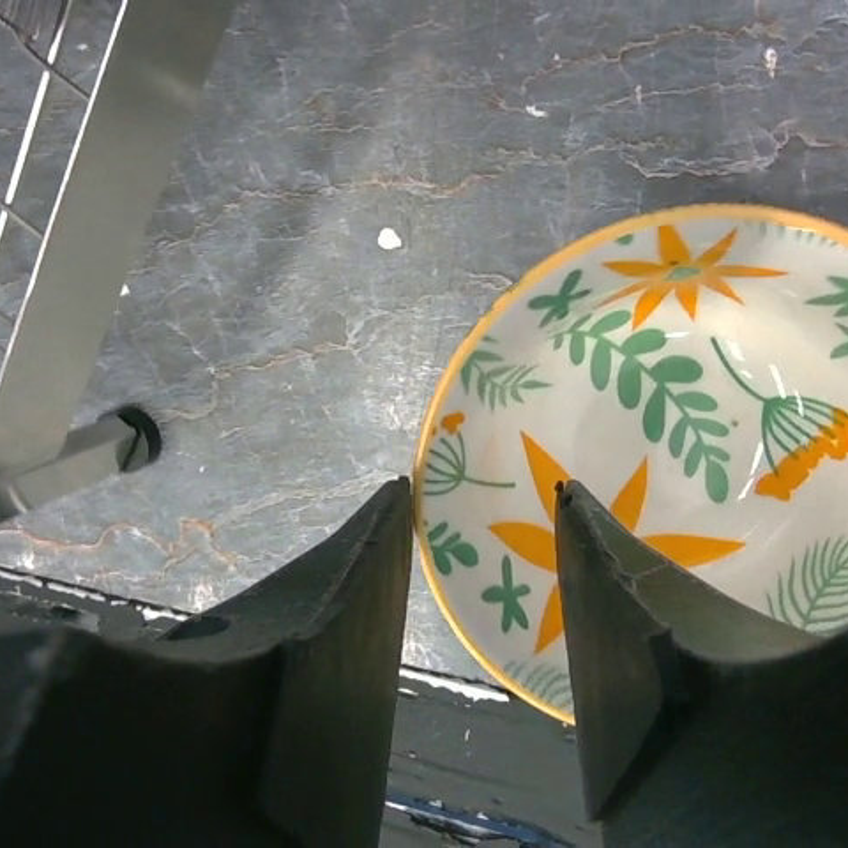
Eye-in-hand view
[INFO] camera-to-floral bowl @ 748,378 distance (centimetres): 17.5
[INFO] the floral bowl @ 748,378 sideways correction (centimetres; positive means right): 6.7
